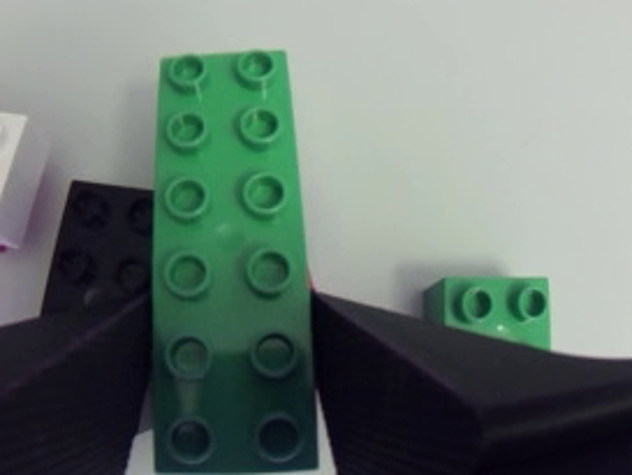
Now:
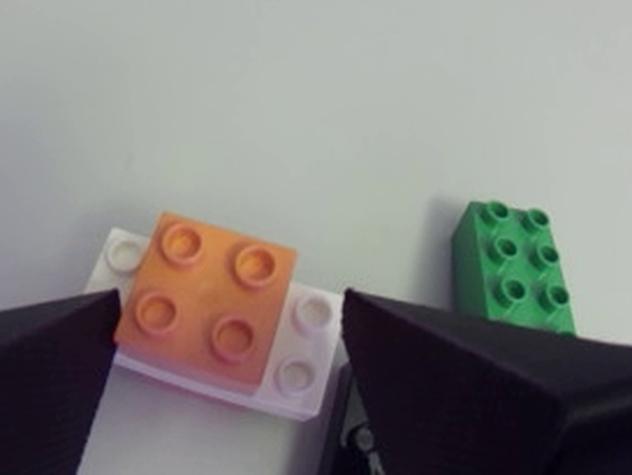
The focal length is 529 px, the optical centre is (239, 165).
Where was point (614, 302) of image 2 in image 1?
[446, 119]
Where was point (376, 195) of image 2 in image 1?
[141, 32]
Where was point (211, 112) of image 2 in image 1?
out of view
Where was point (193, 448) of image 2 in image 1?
out of view
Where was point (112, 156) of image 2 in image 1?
out of view
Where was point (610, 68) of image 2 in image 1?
out of view
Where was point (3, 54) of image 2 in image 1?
out of view
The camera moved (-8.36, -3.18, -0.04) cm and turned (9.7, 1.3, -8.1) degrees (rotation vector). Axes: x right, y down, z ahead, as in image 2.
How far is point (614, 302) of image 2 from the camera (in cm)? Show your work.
Same point in image 1: (446, 119)
Lens distortion: too large to triangulate
Depth by eye ≈ 16.3 cm
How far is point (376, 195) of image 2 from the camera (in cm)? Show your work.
Same point in image 1: (141, 32)
Lens distortion: small
Without the rotation = (141, 32) rotated by (-9.7, -1.3, 8.1) degrees = (145, 111)
Parallax in x = 145 − 376 = -231 px
Pixels from centre = 145 − 239 = -94 px
Depth = (focal length × move right − pixels from centre × move ahead) / parallax = (529 × (-8.36) − (-94) × (-0.04)) / (-231) = (-4422.44 − 3.76) / (-231) = -4426.2 / (-231) = 19.2 cm
